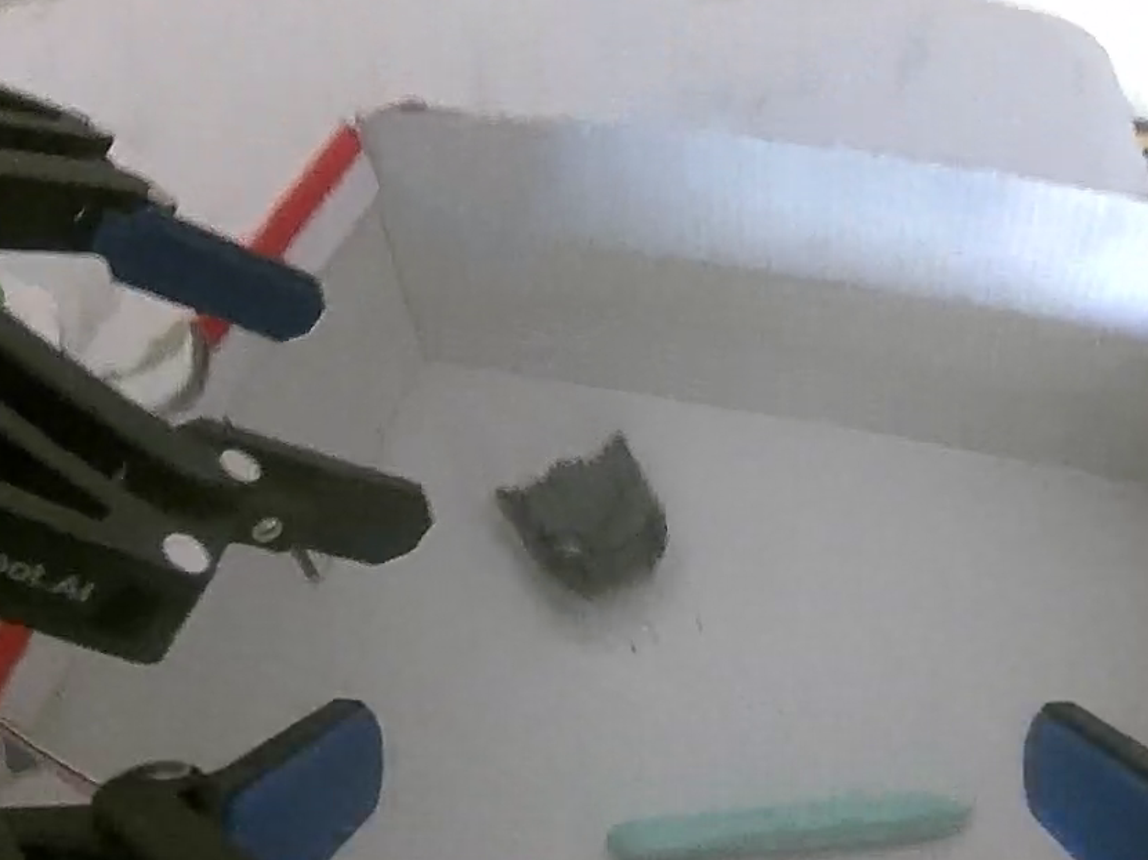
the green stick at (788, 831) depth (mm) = 260
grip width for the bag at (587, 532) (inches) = 1.7
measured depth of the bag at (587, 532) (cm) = 28.8
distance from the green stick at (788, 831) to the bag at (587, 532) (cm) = 10.3
